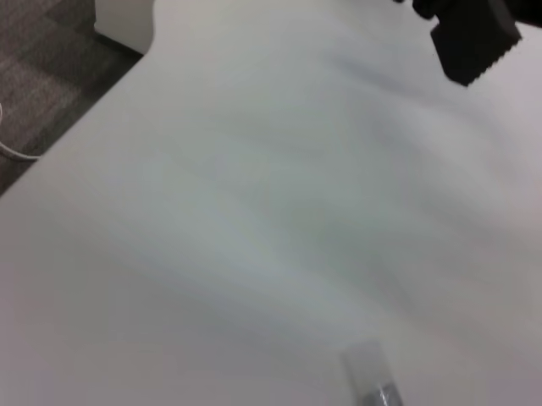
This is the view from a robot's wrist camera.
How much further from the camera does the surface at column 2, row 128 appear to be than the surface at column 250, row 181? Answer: The surface at column 2, row 128 is 89.0 centimetres farther back.
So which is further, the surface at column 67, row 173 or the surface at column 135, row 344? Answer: The surface at column 67, row 173 is deeper.
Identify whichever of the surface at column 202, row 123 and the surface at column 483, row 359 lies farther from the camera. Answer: The surface at column 202, row 123 is the more distant one.
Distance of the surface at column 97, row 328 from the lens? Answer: Estimated at 19.8 centimetres.
